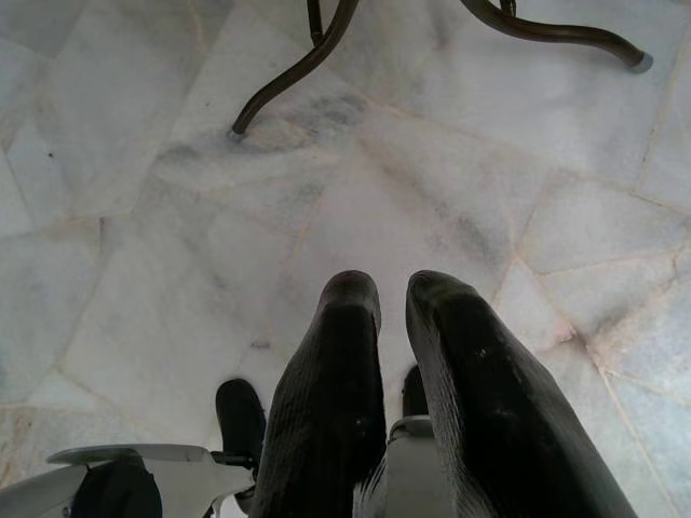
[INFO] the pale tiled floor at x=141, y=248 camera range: 779 mm
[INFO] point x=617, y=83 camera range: 653 mm
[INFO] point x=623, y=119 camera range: 642 mm
